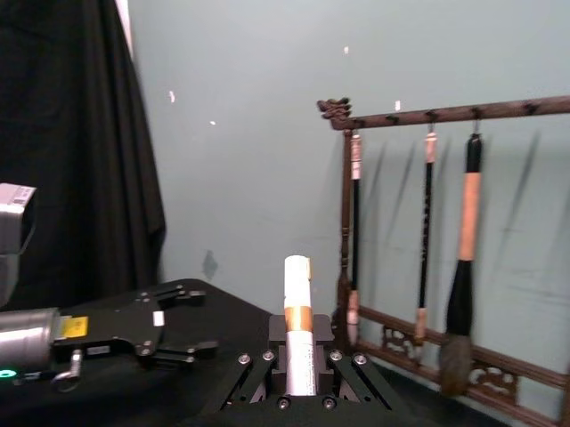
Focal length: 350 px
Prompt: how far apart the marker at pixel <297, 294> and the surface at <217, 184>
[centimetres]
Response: 62.6 centimetres

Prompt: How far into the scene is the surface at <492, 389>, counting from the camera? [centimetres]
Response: 33.9 centimetres

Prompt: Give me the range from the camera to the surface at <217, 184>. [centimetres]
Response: 76.1 centimetres

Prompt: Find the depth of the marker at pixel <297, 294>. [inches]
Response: 6.3 inches

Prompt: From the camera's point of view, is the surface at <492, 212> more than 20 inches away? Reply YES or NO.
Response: NO

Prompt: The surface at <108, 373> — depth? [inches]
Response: 19.0 inches

